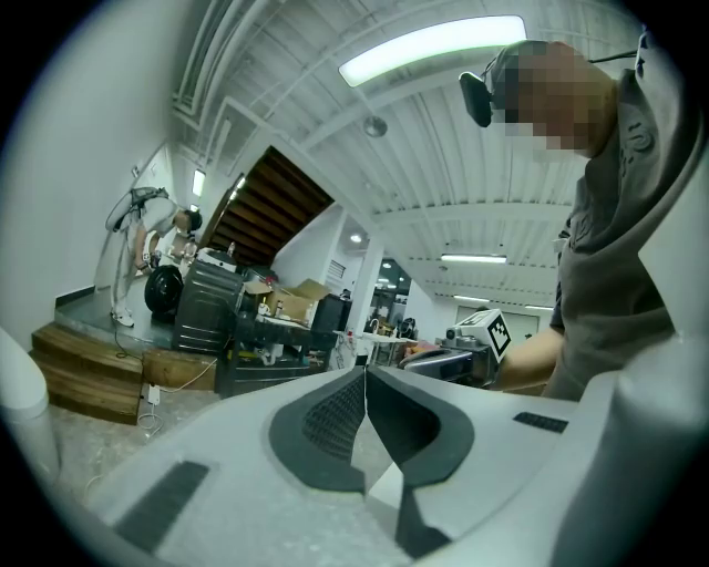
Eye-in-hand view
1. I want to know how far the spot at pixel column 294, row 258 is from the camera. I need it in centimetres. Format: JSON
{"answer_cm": 285.1}
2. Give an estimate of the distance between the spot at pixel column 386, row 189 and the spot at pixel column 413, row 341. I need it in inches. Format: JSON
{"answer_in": 149.2}
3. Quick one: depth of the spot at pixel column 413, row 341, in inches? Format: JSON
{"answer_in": 170.1}
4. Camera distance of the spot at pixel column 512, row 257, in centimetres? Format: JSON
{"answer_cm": 261.6}
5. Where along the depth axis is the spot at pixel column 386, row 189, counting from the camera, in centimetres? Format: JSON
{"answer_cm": 221.2}
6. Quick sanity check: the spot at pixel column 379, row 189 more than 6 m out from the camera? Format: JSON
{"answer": false}
